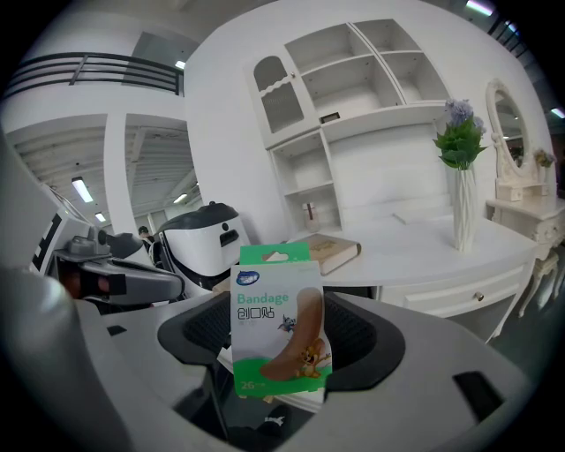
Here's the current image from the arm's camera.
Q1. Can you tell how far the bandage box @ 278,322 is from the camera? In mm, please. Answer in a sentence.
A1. The distance from the camera to the bandage box @ 278,322 is 79 millimeters.

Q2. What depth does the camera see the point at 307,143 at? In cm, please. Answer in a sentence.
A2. In camera coordinates, the point at 307,143 has a depth of 63.8 centimeters.

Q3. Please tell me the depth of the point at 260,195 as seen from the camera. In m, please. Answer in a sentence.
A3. Relative to the camera, the point at 260,195 sits at a depth of 1.030 meters.

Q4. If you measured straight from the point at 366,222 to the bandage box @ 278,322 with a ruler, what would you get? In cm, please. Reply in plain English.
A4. Straight-line distance, the point at 366,222 to the bandage box @ 278,322: 73.8 centimeters.

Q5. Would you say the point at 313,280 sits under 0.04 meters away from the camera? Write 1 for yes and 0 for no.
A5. 0

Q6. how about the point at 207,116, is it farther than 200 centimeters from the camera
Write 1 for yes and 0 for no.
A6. 0

